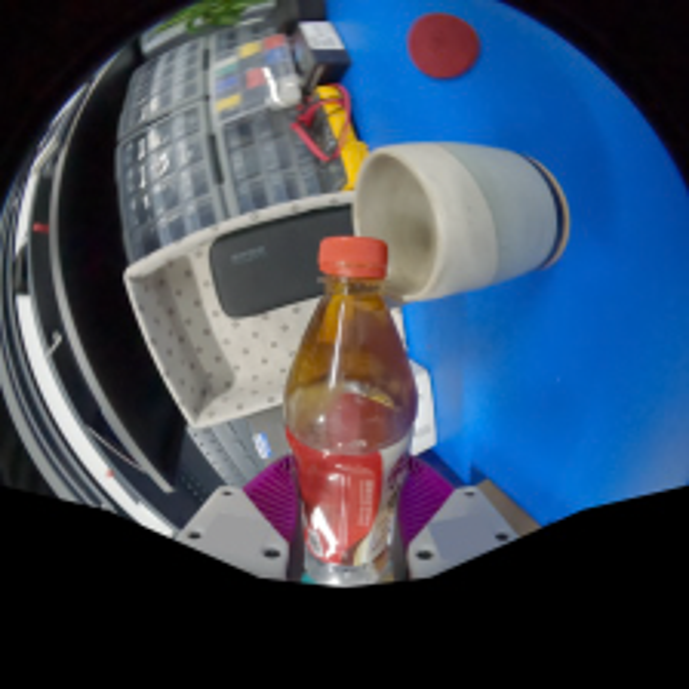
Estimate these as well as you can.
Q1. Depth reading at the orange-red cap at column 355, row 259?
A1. ~8.8 cm

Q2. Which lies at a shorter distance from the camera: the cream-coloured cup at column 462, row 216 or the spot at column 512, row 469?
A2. the cream-coloured cup at column 462, row 216

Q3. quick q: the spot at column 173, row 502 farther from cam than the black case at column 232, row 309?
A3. yes

